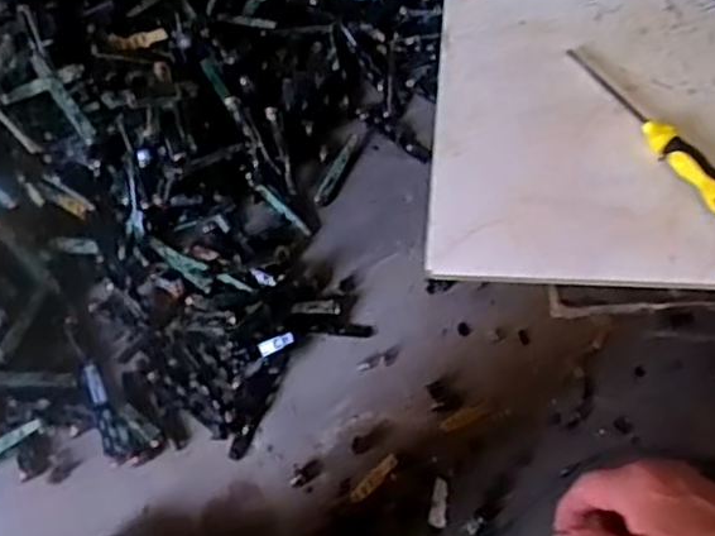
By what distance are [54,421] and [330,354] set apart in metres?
0.29

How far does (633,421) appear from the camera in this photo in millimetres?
821

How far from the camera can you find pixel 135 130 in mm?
913

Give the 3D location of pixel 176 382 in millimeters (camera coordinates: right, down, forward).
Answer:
(-186, 119, 899)

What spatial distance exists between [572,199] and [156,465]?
0.58 meters

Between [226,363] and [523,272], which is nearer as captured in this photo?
[523,272]

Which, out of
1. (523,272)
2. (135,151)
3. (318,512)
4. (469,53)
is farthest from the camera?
(135,151)

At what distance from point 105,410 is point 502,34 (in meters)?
0.58

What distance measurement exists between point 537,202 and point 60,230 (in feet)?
2.06

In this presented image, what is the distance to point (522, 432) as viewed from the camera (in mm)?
850

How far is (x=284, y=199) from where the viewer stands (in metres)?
0.96

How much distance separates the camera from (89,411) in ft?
2.92

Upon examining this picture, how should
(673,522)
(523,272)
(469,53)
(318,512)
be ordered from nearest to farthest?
1. (673,522)
2. (523,272)
3. (469,53)
4. (318,512)

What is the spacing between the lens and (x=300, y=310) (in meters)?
0.93

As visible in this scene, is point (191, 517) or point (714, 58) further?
point (191, 517)

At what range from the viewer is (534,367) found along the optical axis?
0.87 meters

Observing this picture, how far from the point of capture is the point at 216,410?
34.97 inches

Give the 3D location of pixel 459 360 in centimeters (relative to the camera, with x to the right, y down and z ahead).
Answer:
(11.5, 10.2, 88.9)

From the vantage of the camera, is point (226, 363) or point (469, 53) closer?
point (469, 53)

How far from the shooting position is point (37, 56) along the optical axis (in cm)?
86.4

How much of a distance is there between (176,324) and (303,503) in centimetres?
23.8

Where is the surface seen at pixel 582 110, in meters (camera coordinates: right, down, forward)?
(0.145, -0.101, 0.493)

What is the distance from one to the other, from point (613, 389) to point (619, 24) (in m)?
0.45
